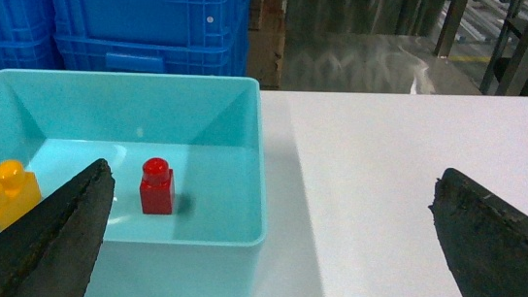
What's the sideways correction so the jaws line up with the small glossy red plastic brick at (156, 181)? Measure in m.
Looks like 0.087 metres to the left.
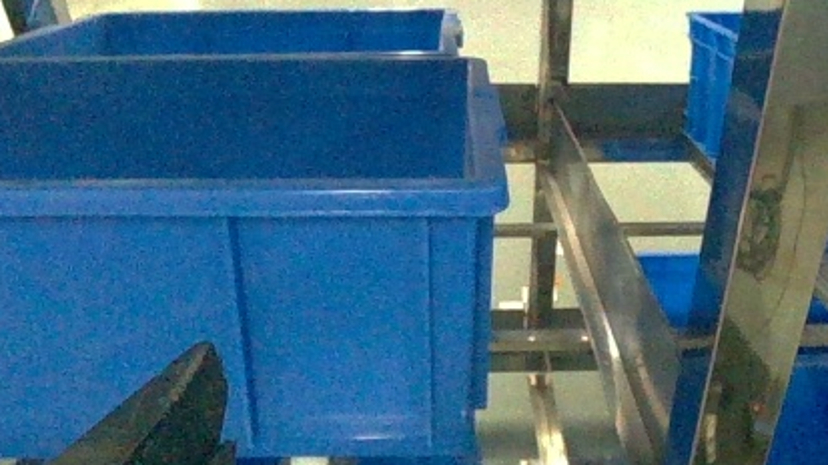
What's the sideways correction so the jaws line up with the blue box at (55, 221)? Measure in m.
Looks like 0.219 metres to the left.
